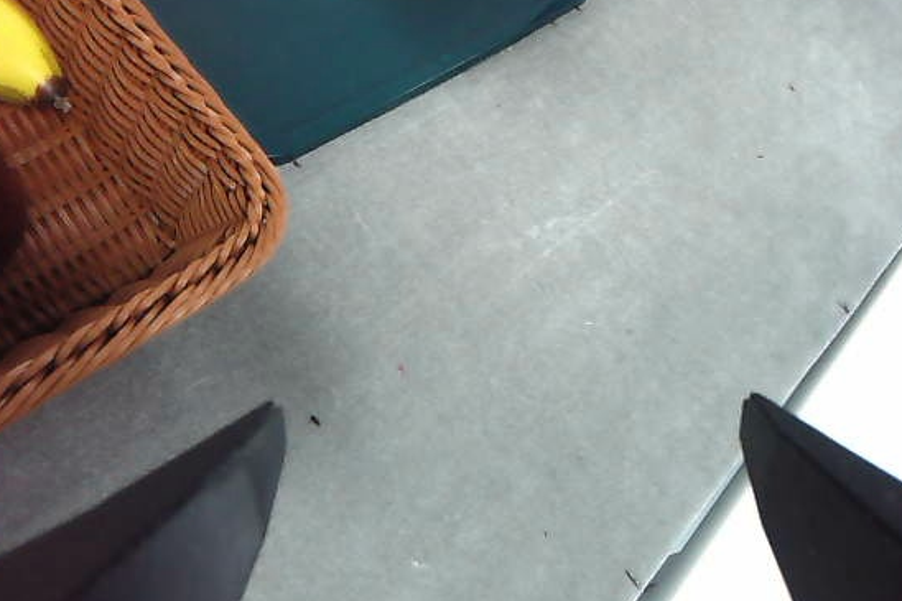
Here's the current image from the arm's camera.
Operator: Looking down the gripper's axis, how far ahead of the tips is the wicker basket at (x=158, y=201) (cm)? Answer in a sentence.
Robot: Along the gripper's pointing direction, the wicker basket at (x=158, y=201) lies ahead of the fingertips by 19.2 cm.
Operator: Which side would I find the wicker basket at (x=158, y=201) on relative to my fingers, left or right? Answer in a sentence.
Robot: The side of the gripper that the wicker basket at (x=158, y=201) is on is the left.
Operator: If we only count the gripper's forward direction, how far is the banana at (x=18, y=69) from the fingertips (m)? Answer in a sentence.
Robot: Ignoring sideways offset, the banana at (x=18, y=69) is ahead of the fingertips along the gripper's axis by 0.179 m.
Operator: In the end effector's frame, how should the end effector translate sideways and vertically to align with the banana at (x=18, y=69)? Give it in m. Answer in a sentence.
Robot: The sideways and vertical offset from the gripper's axis to the banana at (x=18, y=69) is 0.186 m to the left and 0.032 m up.
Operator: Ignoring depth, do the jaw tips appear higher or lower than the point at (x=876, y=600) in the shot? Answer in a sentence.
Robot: In the shot, the jaw tips appear higher than the point at (x=876, y=600).
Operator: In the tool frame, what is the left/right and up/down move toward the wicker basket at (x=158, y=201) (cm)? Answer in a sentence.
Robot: Aligning the claw with the wicker basket at (x=158, y=201) in the tool frame takes 14.9 cm to the left and 2.3 cm down.
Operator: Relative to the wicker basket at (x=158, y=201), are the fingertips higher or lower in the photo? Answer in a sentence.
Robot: In the photo, the fingertips appear lower than the wicker basket at (x=158, y=201).
